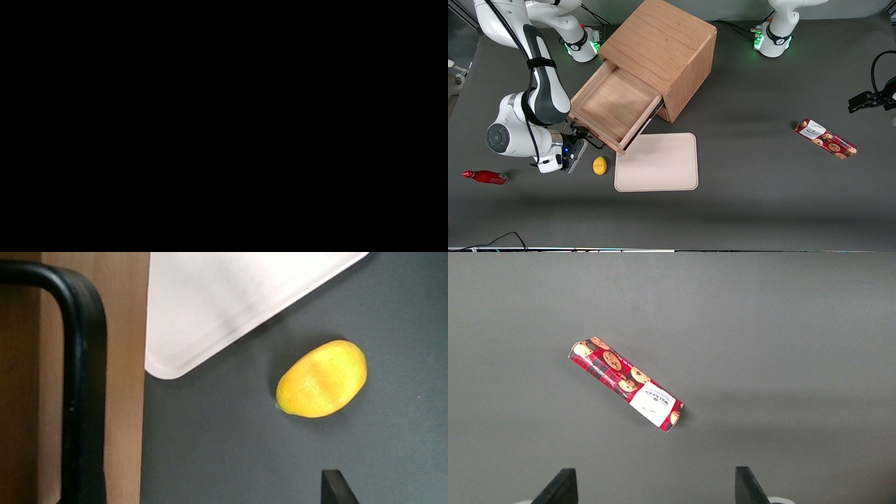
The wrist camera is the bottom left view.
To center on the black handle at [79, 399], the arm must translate left.
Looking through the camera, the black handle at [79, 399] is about 9.8 centimeters away.
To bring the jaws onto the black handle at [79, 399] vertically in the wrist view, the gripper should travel 4.8 centimeters up.
